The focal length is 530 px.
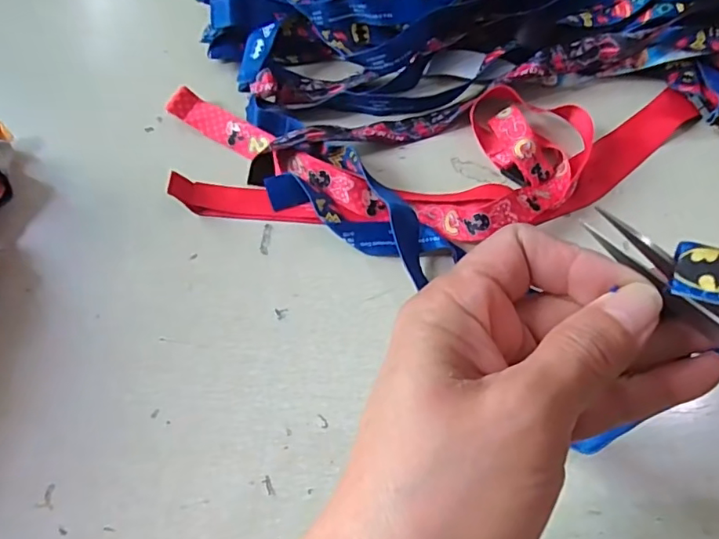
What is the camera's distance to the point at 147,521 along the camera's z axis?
0.25 meters

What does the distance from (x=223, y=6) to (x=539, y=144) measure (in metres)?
0.24

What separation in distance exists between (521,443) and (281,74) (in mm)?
330

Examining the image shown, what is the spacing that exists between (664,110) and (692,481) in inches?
9.76

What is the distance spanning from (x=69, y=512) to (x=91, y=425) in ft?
0.13

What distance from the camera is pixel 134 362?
28.9 centimetres

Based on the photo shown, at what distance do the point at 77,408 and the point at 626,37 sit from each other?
39.3cm

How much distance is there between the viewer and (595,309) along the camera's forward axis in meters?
0.15

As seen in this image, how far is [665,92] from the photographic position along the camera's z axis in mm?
363

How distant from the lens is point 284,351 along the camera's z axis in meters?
0.29

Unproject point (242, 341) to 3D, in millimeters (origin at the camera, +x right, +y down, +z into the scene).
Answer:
(-62, 39, 291)

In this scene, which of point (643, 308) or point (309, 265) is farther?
point (309, 265)

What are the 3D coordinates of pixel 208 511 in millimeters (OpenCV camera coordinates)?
(-68, 110, 249)

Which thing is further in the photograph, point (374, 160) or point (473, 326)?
point (374, 160)

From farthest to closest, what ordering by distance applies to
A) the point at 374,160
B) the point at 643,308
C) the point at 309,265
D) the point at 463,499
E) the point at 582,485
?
the point at 374,160 → the point at 309,265 → the point at 582,485 → the point at 643,308 → the point at 463,499

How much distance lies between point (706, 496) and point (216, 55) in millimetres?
404

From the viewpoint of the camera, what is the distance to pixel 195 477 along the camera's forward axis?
257mm

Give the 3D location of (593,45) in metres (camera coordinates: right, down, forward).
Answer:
(0.160, -0.153, 0.353)

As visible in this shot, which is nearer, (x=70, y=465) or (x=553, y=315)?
(x=553, y=315)

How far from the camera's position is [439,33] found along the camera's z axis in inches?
14.48

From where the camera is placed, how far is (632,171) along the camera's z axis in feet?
1.09

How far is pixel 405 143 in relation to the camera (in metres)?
0.35

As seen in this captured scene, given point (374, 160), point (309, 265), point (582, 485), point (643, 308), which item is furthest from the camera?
point (374, 160)
